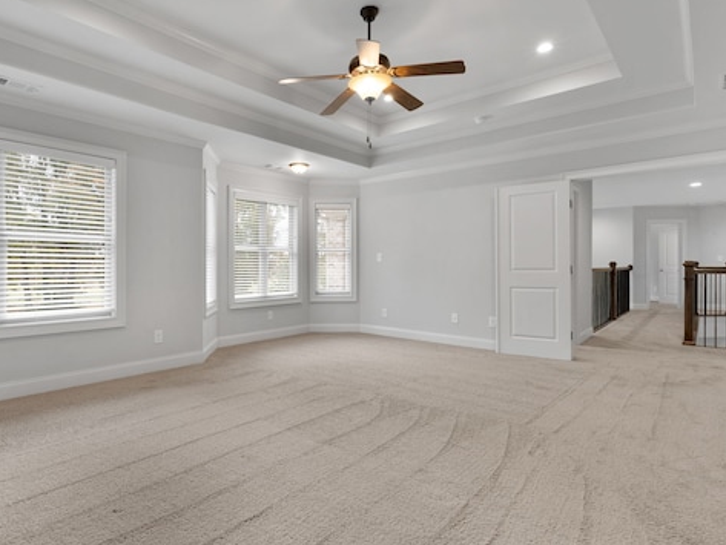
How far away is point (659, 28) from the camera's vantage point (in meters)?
3.28

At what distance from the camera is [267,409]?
335 centimetres

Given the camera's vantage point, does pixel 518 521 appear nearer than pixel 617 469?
Yes

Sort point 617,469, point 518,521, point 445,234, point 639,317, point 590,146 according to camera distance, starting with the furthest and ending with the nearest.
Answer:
point 639,317
point 445,234
point 590,146
point 617,469
point 518,521

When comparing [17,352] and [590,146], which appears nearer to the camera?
[17,352]

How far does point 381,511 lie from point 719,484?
68.0 inches

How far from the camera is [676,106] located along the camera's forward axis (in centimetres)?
453

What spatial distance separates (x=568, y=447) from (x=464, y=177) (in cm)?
402

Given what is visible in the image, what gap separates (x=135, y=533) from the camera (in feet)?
5.78

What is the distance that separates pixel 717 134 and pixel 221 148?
5019 millimetres

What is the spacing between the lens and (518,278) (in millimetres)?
5721

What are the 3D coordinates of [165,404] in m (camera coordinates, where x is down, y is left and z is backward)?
(1.03, 1.55, -3.38)

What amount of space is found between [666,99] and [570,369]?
2748 millimetres

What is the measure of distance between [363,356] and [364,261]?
7.03 ft

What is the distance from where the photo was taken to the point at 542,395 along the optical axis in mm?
3989

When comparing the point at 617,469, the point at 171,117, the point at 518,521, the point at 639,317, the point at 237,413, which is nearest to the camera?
the point at 518,521

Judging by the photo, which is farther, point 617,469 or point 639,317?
point 639,317

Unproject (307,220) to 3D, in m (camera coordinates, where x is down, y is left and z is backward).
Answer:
(-0.82, 0.89, -7.05)

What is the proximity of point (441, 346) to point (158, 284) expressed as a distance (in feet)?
12.0

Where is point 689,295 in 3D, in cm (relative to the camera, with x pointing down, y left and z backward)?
(30, -431, -656)

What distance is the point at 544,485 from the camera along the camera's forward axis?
7.74 ft

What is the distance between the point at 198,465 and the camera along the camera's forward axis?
238 cm

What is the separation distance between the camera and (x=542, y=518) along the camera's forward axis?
206 cm
